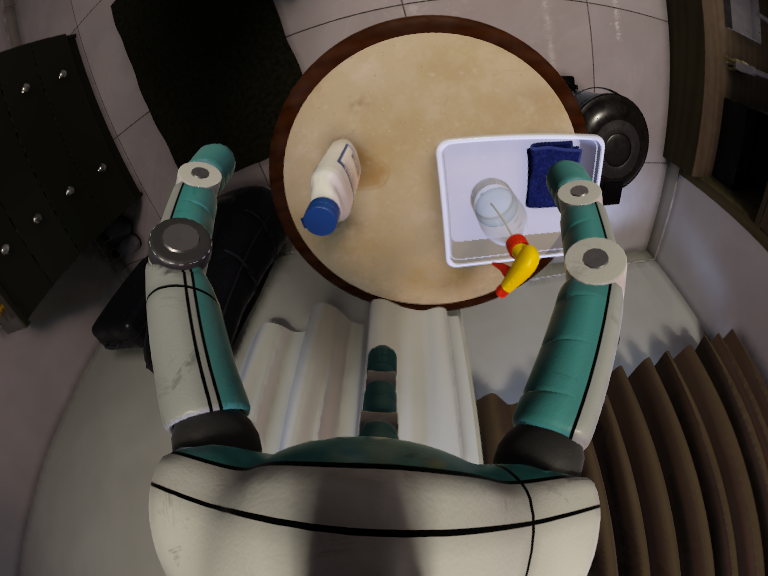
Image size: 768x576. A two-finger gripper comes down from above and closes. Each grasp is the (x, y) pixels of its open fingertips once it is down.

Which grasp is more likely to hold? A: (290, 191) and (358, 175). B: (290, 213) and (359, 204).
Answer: B

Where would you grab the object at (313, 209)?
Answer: [[290, 208], [357, 203]]

